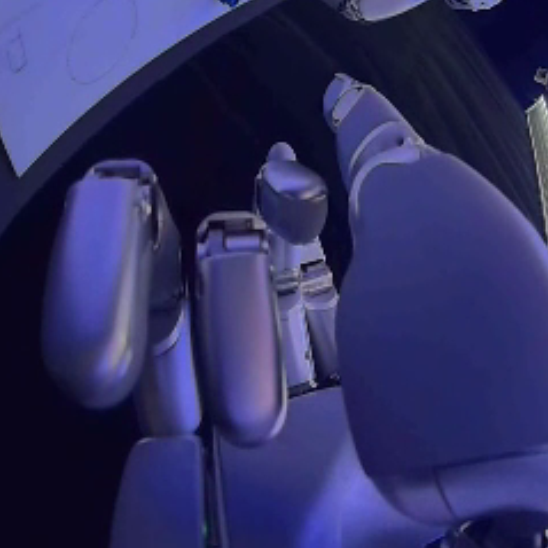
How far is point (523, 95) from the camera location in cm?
209.5

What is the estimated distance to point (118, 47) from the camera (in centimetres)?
21.5

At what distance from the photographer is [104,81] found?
0.754 feet

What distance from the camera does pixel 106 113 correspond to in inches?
11.15

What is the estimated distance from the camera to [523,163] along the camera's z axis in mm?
1684

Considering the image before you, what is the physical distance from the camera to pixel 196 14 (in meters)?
0.271

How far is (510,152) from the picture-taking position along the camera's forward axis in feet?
5.186

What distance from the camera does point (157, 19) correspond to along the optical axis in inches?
9.06
